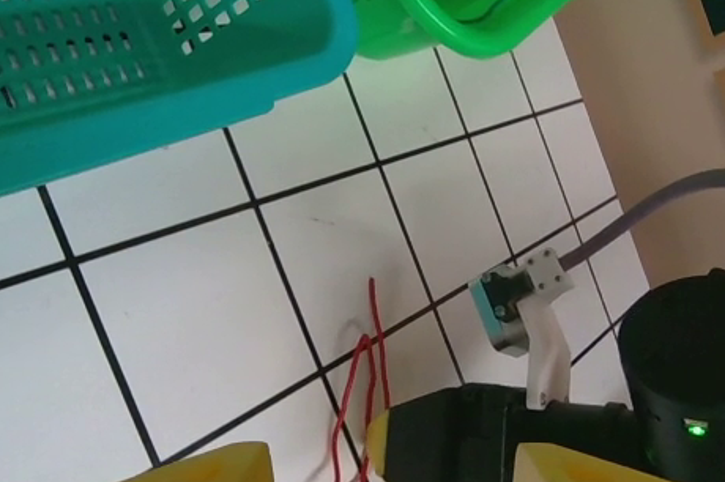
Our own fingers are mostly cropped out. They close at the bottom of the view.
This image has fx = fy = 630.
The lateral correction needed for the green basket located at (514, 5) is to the right.
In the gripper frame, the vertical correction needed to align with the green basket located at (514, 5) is 3.2 cm up.
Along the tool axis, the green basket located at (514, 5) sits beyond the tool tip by 35.9 cm.
